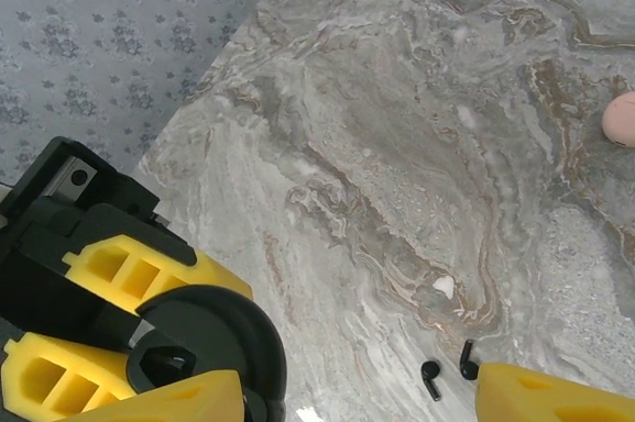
To get the case seen at (210, 339) more centred, should the arm rotate the camera a bit right? -> no
Would cropping away the right half of the photo leave the part of the case seen at (210, 339) in it? -> yes
